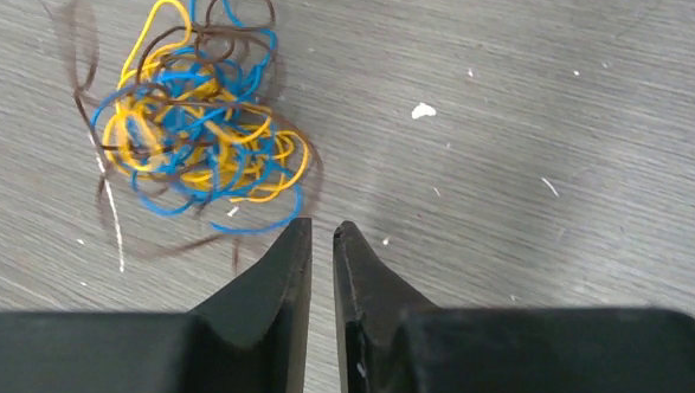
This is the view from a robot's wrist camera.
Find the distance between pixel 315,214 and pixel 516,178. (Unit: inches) It's about 3.7 inches.
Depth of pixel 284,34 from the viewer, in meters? 0.253 meters or so.
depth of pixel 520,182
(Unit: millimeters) That's 229 millimeters.
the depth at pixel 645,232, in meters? Depth: 0.219 meters.
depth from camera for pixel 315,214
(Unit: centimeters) About 25.0 centimeters from the camera.
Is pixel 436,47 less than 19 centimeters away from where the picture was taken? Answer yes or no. no
